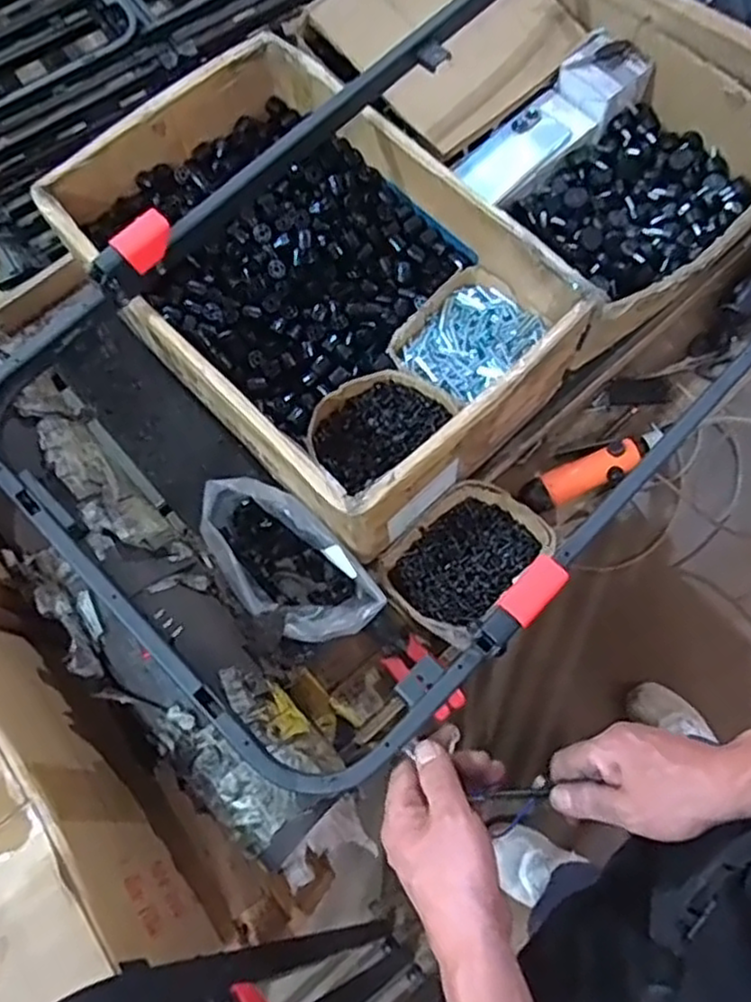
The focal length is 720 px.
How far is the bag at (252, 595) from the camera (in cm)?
77.0
